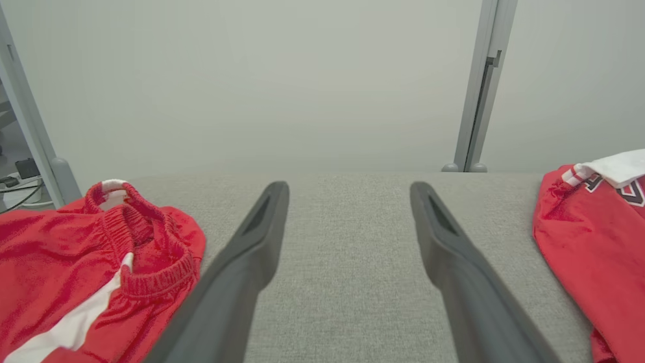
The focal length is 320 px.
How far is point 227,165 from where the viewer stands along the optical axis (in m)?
0.805

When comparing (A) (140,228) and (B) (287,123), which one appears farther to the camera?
(B) (287,123)

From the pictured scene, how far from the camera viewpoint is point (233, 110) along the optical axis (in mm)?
732

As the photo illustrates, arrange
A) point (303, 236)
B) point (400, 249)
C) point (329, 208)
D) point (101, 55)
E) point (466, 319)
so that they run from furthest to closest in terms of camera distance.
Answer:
point (101, 55) → point (329, 208) → point (303, 236) → point (400, 249) → point (466, 319)

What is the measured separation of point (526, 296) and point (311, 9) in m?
0.599

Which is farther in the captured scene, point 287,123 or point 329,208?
point 287,123

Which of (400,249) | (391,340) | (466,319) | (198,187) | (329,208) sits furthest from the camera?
(198,187)

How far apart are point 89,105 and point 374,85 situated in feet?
2.125

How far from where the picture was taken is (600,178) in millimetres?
293

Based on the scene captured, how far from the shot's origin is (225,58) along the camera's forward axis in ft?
2.227

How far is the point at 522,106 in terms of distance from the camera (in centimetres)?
65.9

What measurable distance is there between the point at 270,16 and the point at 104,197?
0.466m

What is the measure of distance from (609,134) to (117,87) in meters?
1.131

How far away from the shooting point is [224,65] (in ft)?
2.250

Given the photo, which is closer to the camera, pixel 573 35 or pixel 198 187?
pixel 198 187

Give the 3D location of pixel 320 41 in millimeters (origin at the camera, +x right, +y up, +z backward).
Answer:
(-4, 285, -641)

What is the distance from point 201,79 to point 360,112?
1.150 ft

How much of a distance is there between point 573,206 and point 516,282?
119 mm

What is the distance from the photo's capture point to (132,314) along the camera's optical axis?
0.788 feet

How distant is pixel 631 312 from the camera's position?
8.04 inches

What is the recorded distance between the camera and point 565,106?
64.5cm

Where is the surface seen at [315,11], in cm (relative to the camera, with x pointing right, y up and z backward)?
(-1.4, 33.4, -61.4)

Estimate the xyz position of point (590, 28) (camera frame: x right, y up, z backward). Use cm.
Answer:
(54.1, 31.0, -56.3)
